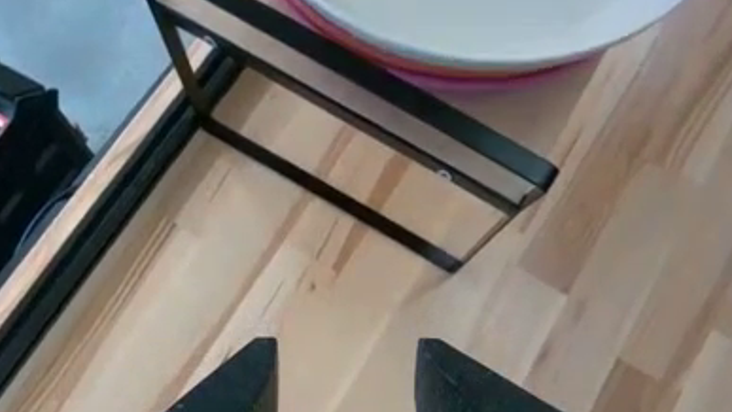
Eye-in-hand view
[INFO] camera-to-point <617, 324> distance: 0.41 meters
[INFO] point <504, 201> range from camera: 0.28 meters
[INFO] point <426, 390> depth: 0.10 meters
[INFO] point <299, 331> to point <254, 346> depth separation: 0.29 meters
[INFO] d(point <617, 324>, point <118, 154>): 0.35 meters
[INFO] distant one of point <116, 51>, point <118, 154>: Point <116, 51>
[INFO] point <299, 331> ↔ point <426, 390> distance: 0.30 meters
